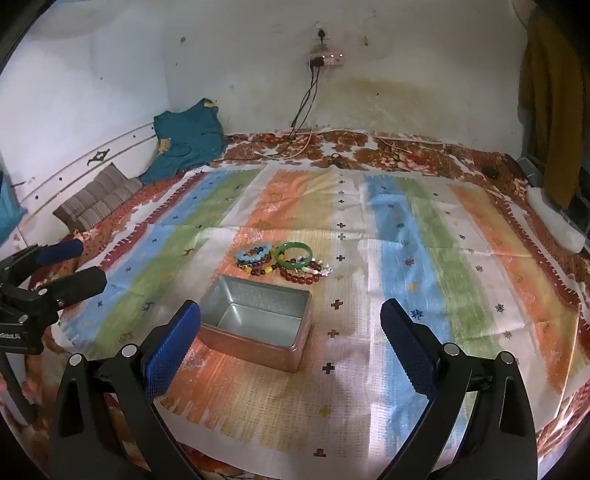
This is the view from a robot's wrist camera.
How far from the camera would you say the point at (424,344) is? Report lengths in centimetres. About 7.0 centimetres.
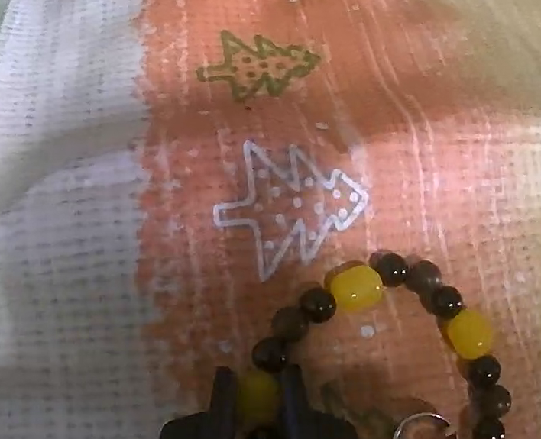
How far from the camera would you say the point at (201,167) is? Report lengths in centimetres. About 12.8 centimetres.
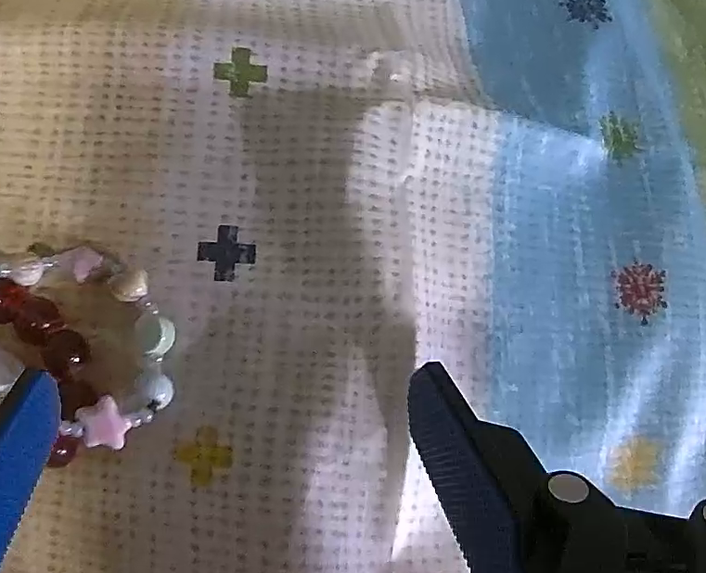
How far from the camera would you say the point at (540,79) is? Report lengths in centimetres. About 19.2 centimetres.
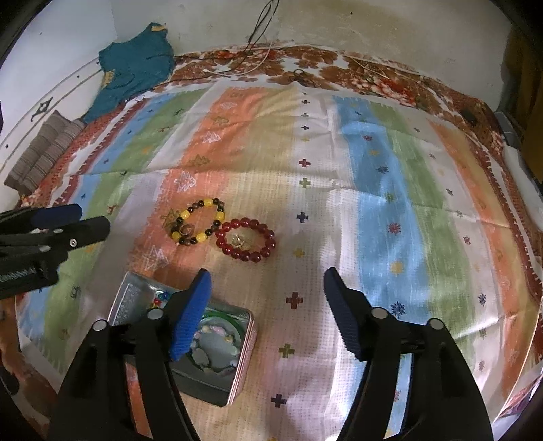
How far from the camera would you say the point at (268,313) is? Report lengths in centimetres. About 21.5 centimetres.
